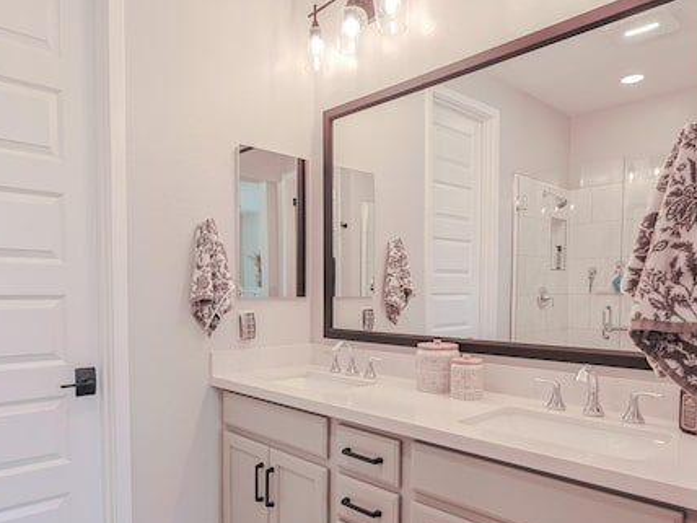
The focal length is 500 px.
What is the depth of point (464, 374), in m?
1.722
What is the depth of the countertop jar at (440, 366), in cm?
185.8
